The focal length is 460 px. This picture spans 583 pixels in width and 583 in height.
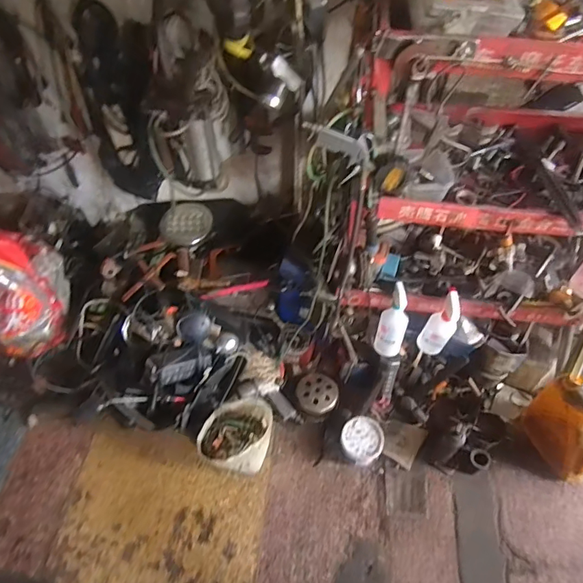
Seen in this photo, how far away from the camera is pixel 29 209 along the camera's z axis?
152.5 cm

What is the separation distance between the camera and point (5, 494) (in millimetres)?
1293

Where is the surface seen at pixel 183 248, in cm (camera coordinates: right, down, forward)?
(-34.7, -13.8, 149.3)

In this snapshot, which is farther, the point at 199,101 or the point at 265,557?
the point at 265,557

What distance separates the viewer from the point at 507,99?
3.628 feet

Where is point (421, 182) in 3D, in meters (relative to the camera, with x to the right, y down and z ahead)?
(0.281, -0.235, 1.003)

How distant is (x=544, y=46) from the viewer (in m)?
0.71

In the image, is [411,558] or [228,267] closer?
[411,558]

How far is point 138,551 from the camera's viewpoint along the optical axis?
1221 mm

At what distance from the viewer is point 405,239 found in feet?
4.18

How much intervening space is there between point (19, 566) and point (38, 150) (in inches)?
44.44

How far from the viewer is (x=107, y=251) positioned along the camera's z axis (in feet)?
5.33

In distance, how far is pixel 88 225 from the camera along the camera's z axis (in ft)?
5.46

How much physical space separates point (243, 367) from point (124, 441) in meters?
0.41

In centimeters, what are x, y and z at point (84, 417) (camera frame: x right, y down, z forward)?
(-62.2, 37.9, 139.6)

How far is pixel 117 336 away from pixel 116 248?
395 millimetres

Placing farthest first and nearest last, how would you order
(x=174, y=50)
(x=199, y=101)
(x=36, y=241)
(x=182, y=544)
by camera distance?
(x=36, y=241)
(x=182, y=544)
(x=174, y=50)
(x=199, y=101)

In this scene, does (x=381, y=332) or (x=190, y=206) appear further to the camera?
(x=190, y=206)

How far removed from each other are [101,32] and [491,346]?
136.5 cm

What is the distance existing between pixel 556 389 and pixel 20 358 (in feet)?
5.11

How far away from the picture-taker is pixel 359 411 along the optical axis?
1370 millimetres

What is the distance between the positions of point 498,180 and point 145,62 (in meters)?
0.95

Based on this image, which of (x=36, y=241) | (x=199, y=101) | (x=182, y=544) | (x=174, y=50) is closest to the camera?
(x=199, y=101)
